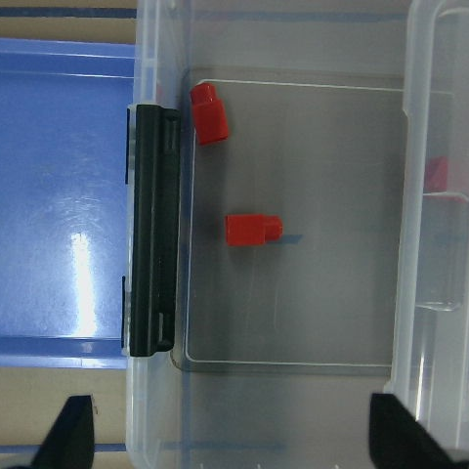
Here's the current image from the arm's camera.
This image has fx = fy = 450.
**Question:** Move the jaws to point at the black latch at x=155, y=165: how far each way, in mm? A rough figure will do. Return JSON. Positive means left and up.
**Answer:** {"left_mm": 43, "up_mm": 90}

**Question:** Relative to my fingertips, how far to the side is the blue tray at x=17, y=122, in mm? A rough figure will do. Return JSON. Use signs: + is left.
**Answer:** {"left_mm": 205}

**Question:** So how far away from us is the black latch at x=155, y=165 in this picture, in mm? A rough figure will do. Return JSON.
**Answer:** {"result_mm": 317}

